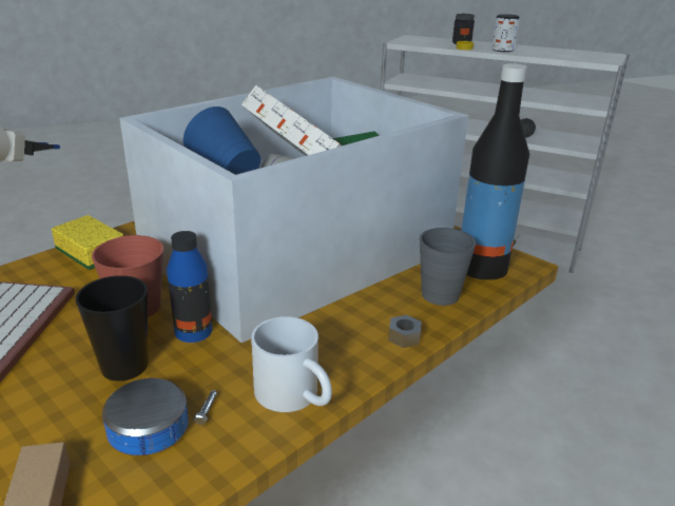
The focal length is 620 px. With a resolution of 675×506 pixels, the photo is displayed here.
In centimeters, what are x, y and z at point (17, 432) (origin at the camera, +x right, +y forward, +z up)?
(-33.6, 63.2, -18.9)

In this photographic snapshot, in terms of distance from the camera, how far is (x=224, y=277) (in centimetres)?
76.2

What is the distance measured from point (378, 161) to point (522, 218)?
1611 millimetres

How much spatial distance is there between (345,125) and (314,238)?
368 millimetres

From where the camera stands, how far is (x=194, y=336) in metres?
0.77

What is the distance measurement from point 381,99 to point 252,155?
0.893 feet

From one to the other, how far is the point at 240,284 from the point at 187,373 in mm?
123

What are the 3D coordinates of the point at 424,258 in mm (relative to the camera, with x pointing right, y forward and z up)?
(116, 846, -8)

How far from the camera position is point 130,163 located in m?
0.89

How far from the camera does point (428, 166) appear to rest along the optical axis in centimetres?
89.1

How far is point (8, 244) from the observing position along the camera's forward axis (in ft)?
7.75

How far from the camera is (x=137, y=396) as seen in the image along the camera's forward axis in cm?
63.7

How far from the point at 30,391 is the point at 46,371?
3.6 cm

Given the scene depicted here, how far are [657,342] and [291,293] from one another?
1543mm

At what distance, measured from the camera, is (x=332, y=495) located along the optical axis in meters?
1.39

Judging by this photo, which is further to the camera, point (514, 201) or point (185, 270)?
point (514, 201)

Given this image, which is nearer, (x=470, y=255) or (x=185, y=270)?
(x=185, y=270)

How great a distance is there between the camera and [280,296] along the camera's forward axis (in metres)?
0.79

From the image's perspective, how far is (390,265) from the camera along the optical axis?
92.3 cm

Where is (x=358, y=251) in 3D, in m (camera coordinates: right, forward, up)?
(0.028, 0.862, 0.002)
